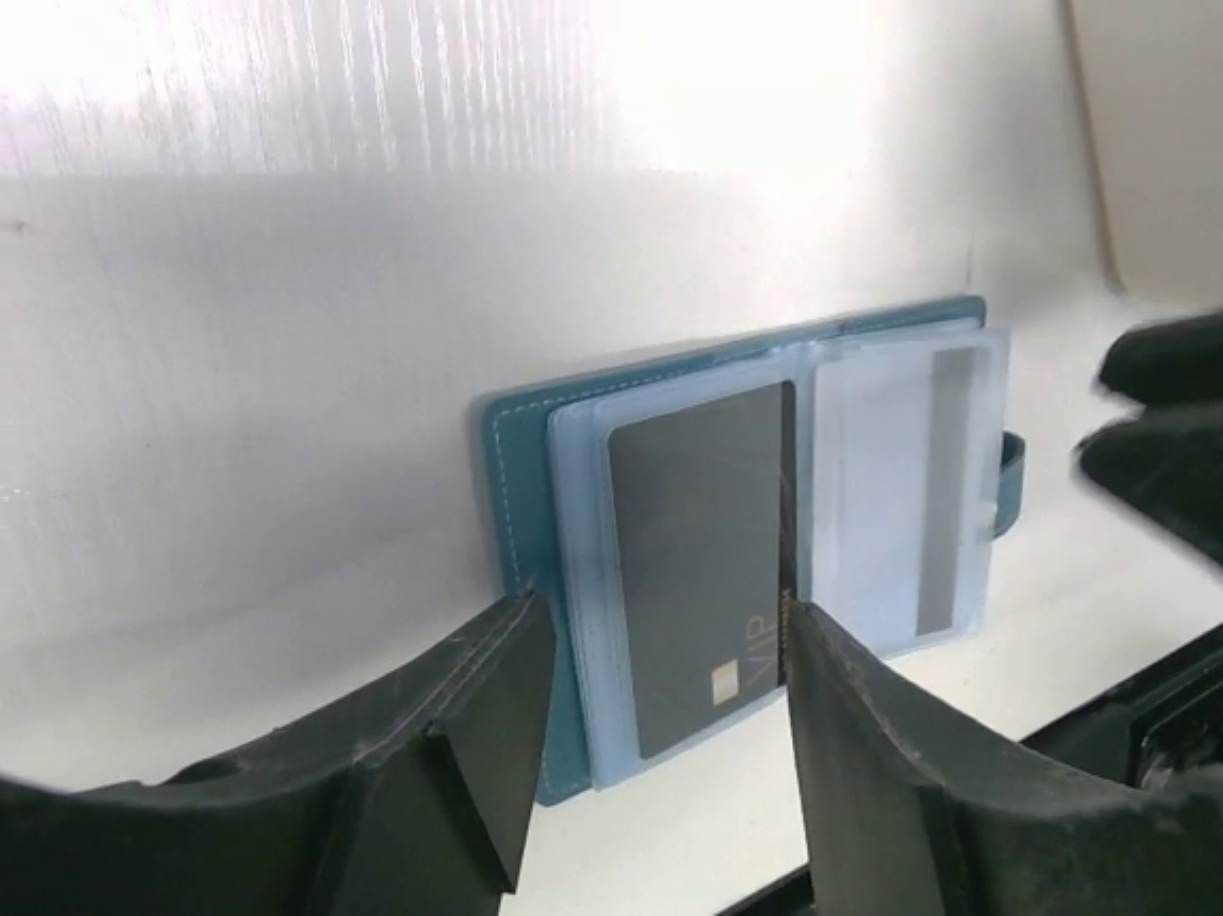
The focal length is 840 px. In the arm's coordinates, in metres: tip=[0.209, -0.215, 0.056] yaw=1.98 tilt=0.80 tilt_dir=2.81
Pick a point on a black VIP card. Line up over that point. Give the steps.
Black VIP card: at (693, 469)
Spot straight below the gripper: (567, 544)
Offset right in the picture ~ 0.032 m
Offset up in the picture ~ 0.012 m
Picture right, in the arm's axes = (cos(yaw), sin(yaw)) = (cos(1.98), sin(1.98)) = (-0.398, 0.917)
Picture up, in the arm's axes = (-sin(yaw), cos(yaw)) = (-0.917, -0.398)
Move = offset right * picture right + offset up * picture up = 0.032 * (-0.398, 0.917) + 0.012 * (-0.917, -0.398) = (-0.024, 0.025) m
Goal = tip + move = (0.209, -0.215) + (-0.024, 0.025) = (0.185, -0.190) m
Length of the move = sqrt((-0.024)**2 + 0.025**2) = 0.035 m
Lined up before the move (within 0.02 m)? 0.035 >= 0.02, so no
